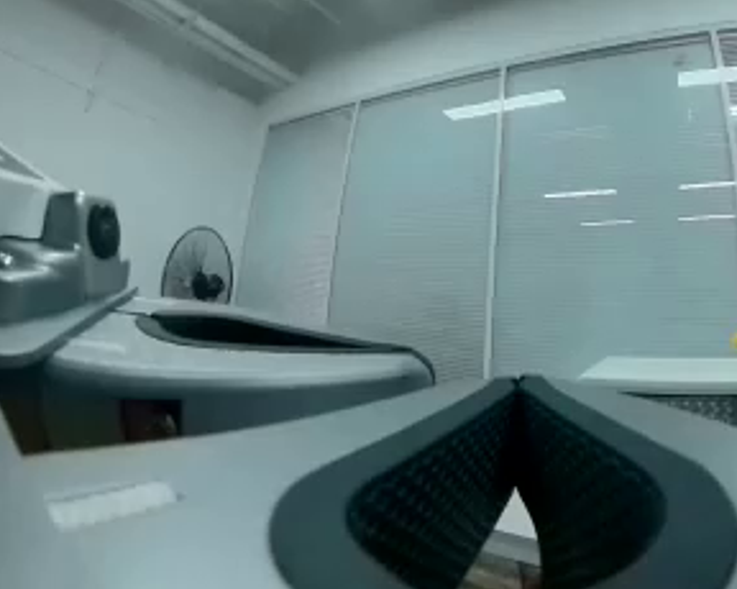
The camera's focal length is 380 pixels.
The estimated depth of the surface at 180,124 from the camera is 114 inches.
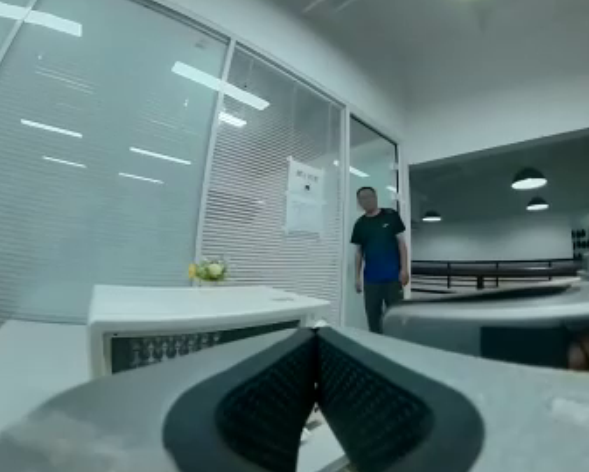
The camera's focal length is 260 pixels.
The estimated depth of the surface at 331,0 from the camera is 74 inches.
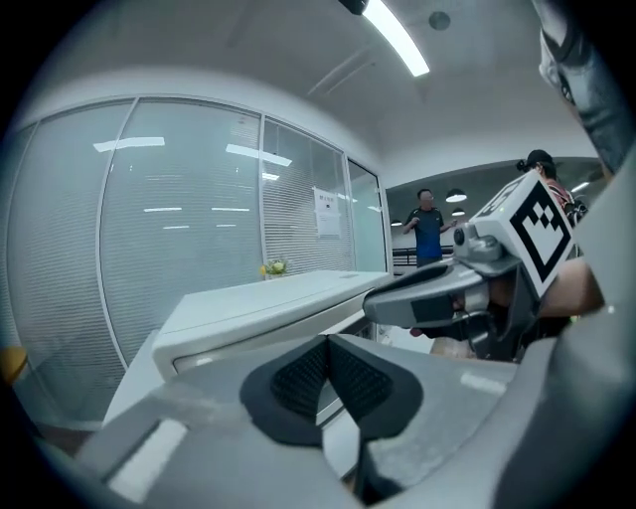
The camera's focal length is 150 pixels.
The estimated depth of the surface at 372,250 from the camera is 83 inches.
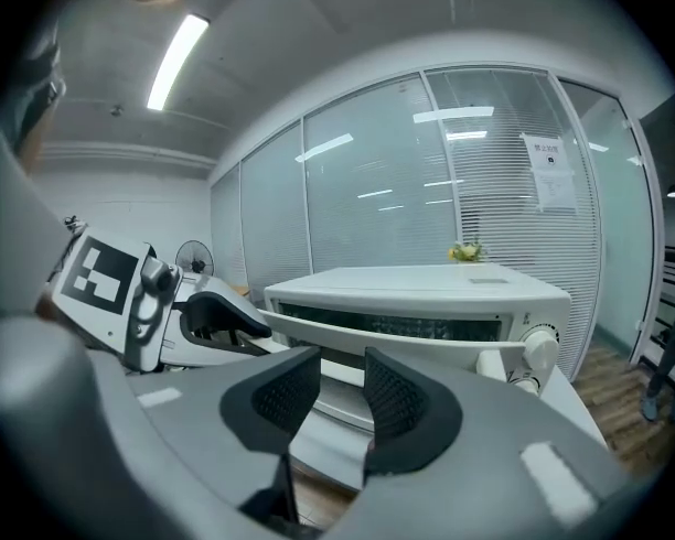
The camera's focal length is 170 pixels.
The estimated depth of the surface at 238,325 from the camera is 7 inches.
